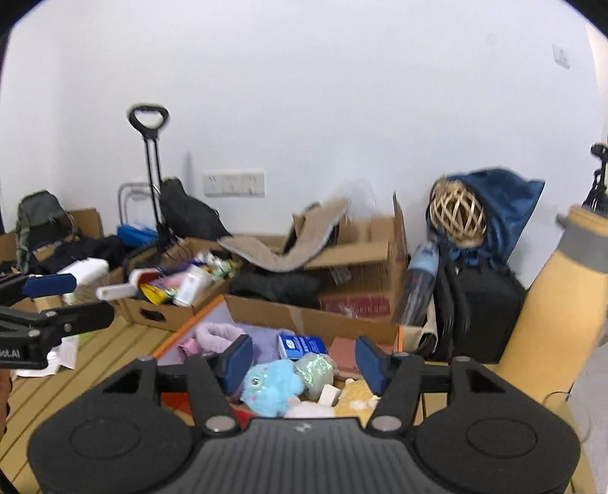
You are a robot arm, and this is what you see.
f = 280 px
The cardboard box at pixel (304, 317) sits 47.5 cm from the camera.
Judging by eye, the point at (174, 353) is 37.8 cm from the camera.
Of the fluffy blue plush toy at pixel (274, 384) and the point at (276, 188), the one farther from the camera is the point at (276, 188).
Measured from the camera, the farther of the point at (184, 79) and the point at (112, 366) is the point at (184, 79).
Between the point at (106, 161) and the point at (237, 450), the object deeper in the scene is the point at (106, 161).
Judging by eye, the point at (113, 265) is 84.8 cm from the camera.
